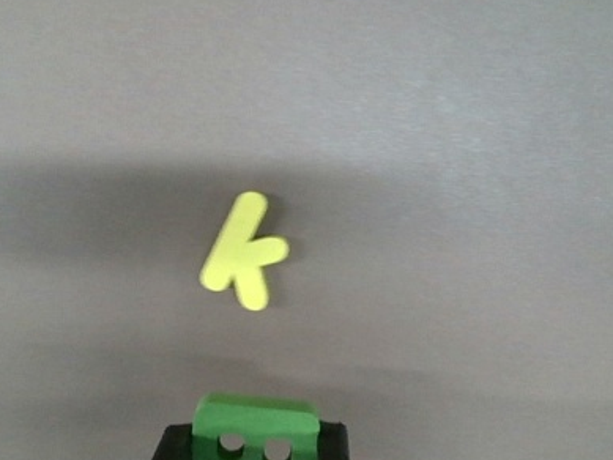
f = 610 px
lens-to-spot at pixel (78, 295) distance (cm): 20
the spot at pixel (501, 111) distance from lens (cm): 19
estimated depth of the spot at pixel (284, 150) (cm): 19
